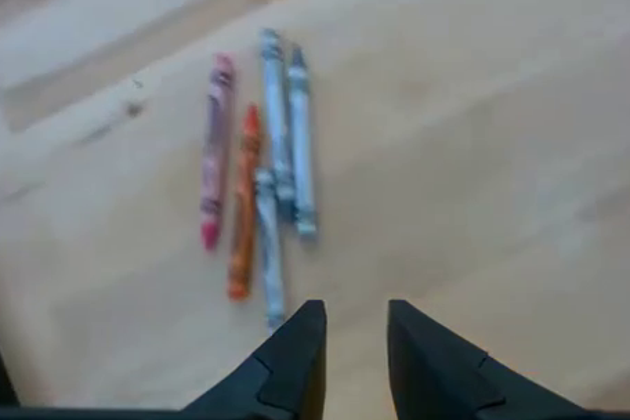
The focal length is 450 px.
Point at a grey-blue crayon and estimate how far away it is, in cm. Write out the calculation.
Pixel: (271, 43)
Edges: (269, 29), (285, 220)
Apparent size = √((285 - 269)² + (220 - 29)²) = 192 px
Real size ≈ 9.1 cm
Distance = focal length × real size / apparent size = 450 × 9.1 / 192 = 21.3 cm
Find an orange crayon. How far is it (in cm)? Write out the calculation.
Pixel: (243, 221)
Edges: (238, 300), (253, 106)
Apparent size = √((253 - 238)² + (300 - 106)²) = 195 px
Real size ≈ 9.2 cm
Distance = focal length × real size / apparent size = 450 × 9.2 / 195 = 21.2 cm
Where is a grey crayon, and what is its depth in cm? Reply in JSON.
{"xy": [265, 194], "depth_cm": 20.7}
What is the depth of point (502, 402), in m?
0.060
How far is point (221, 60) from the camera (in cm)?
21.3
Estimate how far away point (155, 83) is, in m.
0.220
